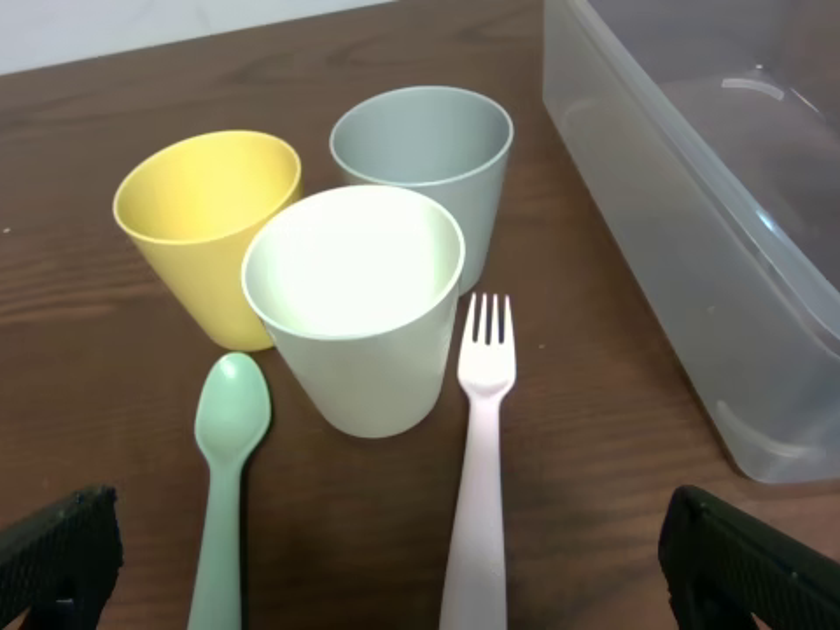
* **left/right shift for the container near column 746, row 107:** 24.0 centimeters to the right
* **left/right shift for the spoon:** 6.5 centimeters to the left
* **left/right shift for the separate yellow bowl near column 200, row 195:** 8.6 centimeters to the left
* **forward reach from the fingertips to the container:** 32.4 centimeters
